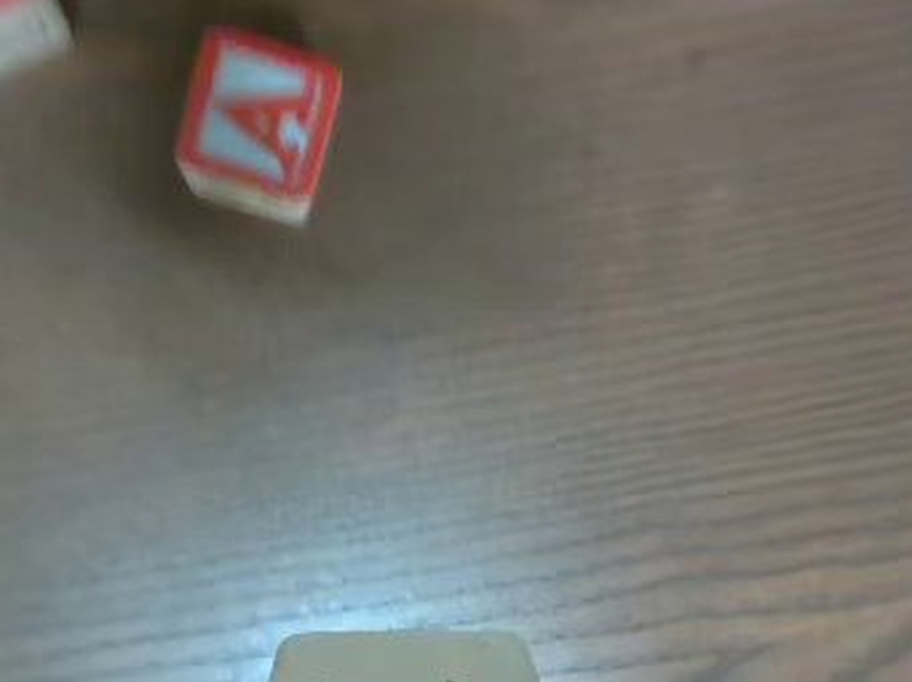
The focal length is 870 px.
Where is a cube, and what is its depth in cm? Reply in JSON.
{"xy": [258, 121], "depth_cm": 18.5}
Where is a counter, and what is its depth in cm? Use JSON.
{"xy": [814, 464], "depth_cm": 24.5}
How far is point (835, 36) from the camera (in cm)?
23.1
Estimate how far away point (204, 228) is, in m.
0.215
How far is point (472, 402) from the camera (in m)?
0.230
